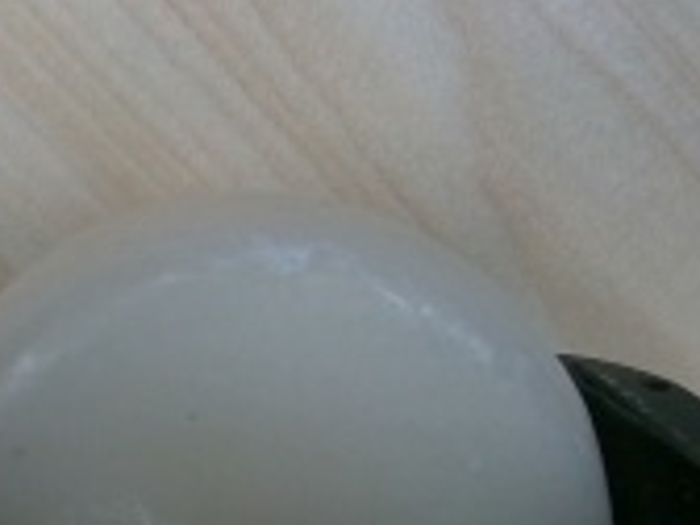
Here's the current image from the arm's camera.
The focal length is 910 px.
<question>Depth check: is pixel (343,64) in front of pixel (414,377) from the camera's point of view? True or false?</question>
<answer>false</answer>
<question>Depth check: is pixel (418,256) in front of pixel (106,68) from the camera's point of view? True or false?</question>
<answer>true</answer>
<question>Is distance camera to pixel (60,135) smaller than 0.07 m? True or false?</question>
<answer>false</answer>
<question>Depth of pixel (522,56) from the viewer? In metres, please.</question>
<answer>0.131</answer>
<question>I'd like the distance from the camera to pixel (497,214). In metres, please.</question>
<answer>0.135</answer>
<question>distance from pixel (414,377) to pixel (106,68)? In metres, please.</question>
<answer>0.066</answer>
